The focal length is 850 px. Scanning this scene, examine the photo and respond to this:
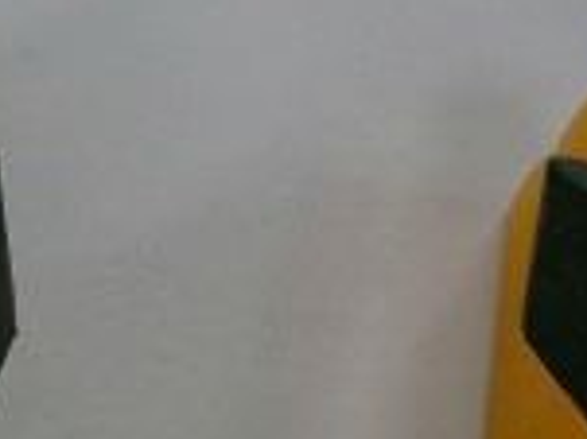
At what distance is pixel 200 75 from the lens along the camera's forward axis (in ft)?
0.74

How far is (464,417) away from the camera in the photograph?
0.646ft

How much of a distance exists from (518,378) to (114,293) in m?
0.09

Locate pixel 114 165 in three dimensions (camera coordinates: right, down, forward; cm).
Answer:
(-4.6, -1.4, 21.1)

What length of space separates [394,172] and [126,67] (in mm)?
76

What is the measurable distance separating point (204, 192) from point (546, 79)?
4.08 inches

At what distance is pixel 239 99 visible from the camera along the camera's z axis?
226mm

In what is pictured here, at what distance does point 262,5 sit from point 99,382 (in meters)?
0.12

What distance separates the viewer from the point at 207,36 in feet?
0.76

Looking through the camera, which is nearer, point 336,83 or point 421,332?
point 421,332

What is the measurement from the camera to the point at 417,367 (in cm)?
20.0

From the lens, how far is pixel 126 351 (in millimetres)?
191

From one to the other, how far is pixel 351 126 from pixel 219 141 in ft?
0.12

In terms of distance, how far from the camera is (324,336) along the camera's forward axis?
7.88 inches

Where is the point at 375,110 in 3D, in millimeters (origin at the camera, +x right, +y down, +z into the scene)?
(21, -29, 231)

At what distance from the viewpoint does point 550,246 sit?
0.11 meters

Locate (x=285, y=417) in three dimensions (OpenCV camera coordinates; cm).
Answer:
(-0.2, 4.5, 19.0)

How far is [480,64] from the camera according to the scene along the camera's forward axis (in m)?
0.24

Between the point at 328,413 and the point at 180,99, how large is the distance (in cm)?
9.0
